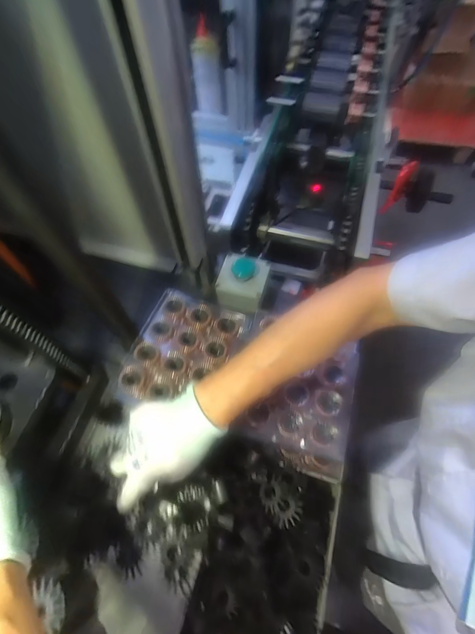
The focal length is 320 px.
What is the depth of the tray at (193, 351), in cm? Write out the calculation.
Opposite edges: (194, 297), (138, 400)
Actual size: about 17.6 cm
Size in the image = sqrt((194 - 138)^2 + (400 - 297)^2) = 117 px
Depth = focal length * actual size / size in the image = 320 * 17.6 / 117 = 48.1 cm
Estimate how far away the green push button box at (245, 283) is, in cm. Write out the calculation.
Opposite edges: (249, 257), (234, 310)
Actual size: about 9.5 cm
Size in the image = sqrt((249 - 234)^2 + (310 - 257)^2) = 55 px
Depth = focal length * actual size / size in the image = 320 * 9.5 / 55 = 55.3 cm
